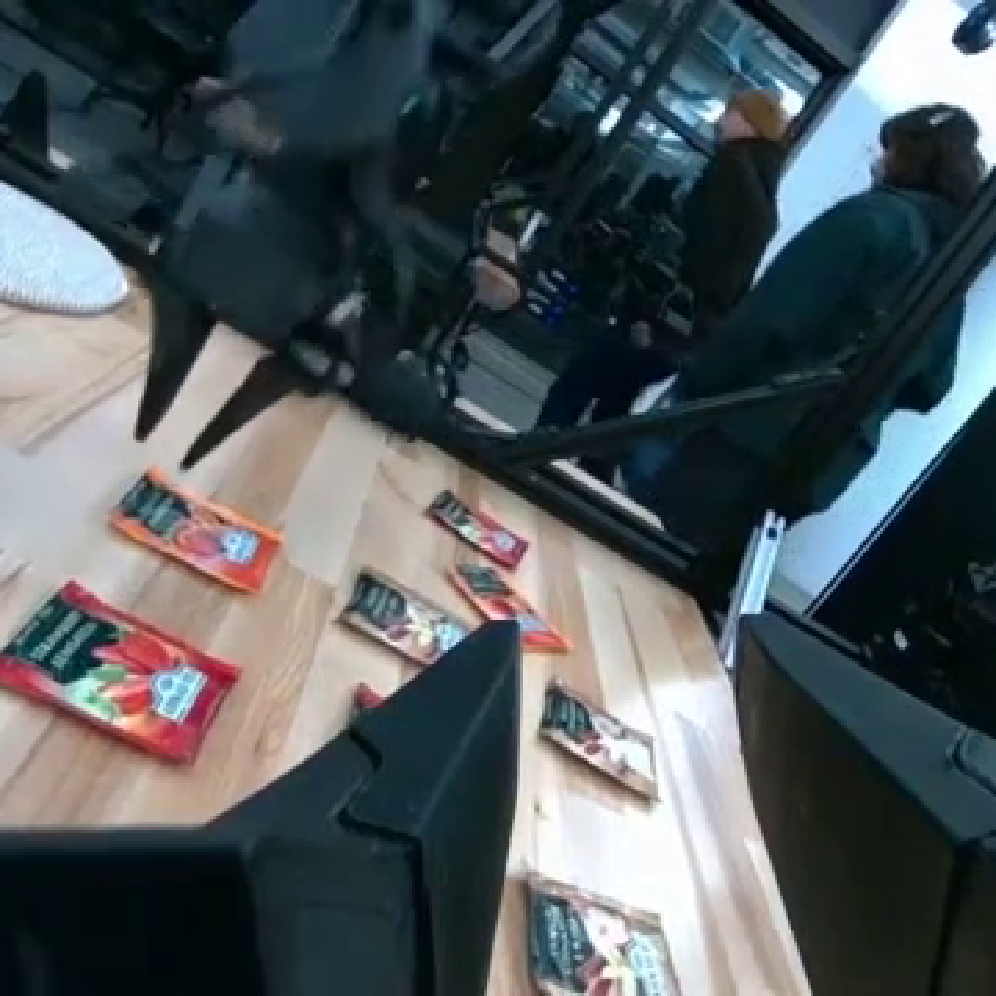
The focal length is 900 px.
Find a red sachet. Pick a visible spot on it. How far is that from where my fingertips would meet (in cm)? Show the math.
Where the fingertips would meet: pixel (637, 664), depth ≈ 11.0 cm
Red sachet: pixel (89, 659), depth ≈ 32.6 cm
Ahead = object depth - fingertip depth = 32.6 - 11.0 = 21.6 cm
Right of the fingertips ≈ -18.0 cm
Down from the fingertips ≈ 3.7 cm
Distance = √(ahead² + right² + down²) = √(21.6² + (-18.0)² + 3.7²) = 28.4 cm
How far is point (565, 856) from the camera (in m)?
0.400
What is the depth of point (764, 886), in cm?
47.6
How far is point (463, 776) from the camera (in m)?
0.070
